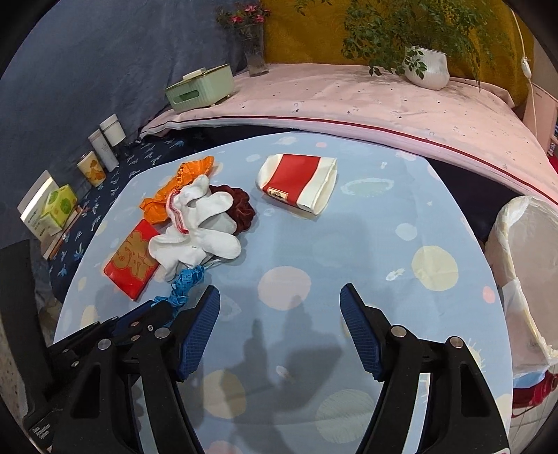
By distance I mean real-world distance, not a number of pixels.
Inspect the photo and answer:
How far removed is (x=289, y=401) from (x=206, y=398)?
0.07 m

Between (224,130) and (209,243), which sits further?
(224,130)

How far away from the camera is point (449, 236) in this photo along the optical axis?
186mm

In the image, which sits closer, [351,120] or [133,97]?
[351,120]

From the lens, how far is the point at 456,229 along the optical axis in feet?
0.62

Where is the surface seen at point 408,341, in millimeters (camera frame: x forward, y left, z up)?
(65, -50, -41)

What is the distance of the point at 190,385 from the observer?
0.492ft

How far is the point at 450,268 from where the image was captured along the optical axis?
0.540 feet

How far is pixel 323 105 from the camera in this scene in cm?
34.7

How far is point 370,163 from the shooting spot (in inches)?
11.22

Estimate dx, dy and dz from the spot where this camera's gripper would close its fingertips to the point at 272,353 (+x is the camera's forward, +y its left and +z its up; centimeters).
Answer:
(3.1, 0.7, -6.2)

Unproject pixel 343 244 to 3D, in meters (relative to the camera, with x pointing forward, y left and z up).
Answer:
(0.212, -0.063, -0.010)

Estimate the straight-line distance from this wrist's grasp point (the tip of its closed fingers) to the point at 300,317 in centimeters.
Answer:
6.0

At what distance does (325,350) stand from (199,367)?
114 millimetres

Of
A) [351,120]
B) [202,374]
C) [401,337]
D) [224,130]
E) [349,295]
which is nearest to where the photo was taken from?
[401,337]

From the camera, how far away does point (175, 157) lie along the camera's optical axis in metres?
0.59

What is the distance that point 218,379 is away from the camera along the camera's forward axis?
15.2cm

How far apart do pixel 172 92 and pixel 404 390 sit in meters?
0.77

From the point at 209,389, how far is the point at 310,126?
41.4 centimetres

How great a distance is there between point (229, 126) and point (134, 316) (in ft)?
1.55

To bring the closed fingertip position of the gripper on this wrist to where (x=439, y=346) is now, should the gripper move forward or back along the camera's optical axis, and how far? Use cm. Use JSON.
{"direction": "back", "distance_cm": 6.5}

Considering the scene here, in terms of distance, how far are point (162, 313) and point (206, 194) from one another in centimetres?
13.5

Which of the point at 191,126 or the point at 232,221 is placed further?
the point at 191,126

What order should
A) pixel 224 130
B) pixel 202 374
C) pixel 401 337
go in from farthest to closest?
pixel 224 130 → pixel 202 374 → pixel 401 337

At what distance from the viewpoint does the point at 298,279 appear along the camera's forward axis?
199 millimetres

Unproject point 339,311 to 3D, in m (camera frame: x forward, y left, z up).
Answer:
(0.171, -0.050, -0.065)

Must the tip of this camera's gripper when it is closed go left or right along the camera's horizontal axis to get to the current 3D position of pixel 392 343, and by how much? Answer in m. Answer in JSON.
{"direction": "right", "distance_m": 0.042}
